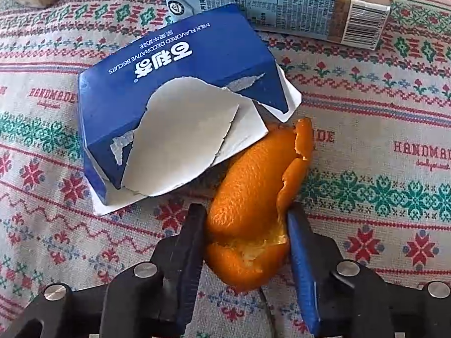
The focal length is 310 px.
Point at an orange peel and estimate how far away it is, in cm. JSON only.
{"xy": [245, 220], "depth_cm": 10.7}
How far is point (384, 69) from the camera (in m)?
0.16
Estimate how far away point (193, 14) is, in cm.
15.8
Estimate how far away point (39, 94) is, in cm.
15.9
